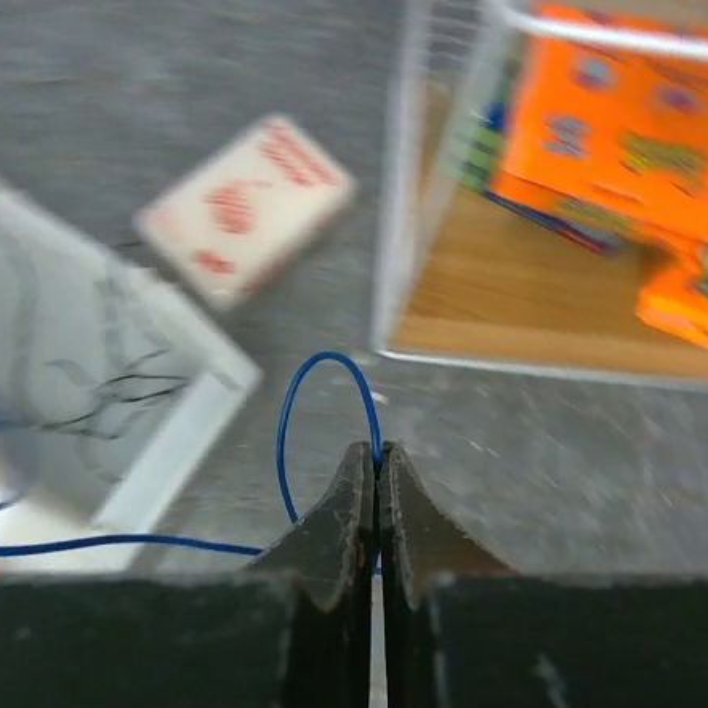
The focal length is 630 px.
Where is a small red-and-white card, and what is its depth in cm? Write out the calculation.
Pixel: (257, 201)
Edges: (178, 268), (314, 144)
Size in pixels = √((314 − 178)² + (268 − 144)²) = 184 px
True size ≈ 11.1 cm
Depth = focal length × true size ÷ size in pixels = 630 × 11.1 ÷ 184 = 38.0 cm
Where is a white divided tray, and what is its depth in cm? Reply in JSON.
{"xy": [12, 316], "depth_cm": 34.7}
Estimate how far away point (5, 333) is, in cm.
34.5
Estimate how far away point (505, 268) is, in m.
0.385
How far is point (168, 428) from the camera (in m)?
0.303
